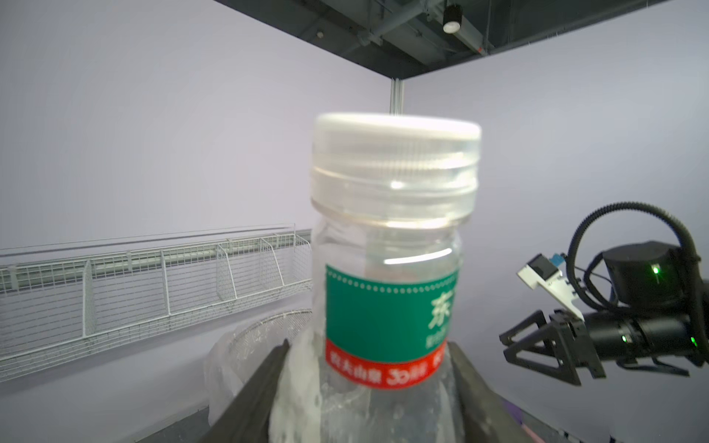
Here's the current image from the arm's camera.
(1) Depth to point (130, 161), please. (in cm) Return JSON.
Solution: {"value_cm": 51.7}
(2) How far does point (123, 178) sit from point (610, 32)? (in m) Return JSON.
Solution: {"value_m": 1.106}
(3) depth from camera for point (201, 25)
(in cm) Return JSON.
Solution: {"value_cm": 56.7}
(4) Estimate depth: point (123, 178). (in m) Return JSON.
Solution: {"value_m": 0.513}
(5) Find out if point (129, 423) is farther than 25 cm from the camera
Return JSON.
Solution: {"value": true}
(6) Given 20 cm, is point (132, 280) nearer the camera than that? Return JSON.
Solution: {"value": false}
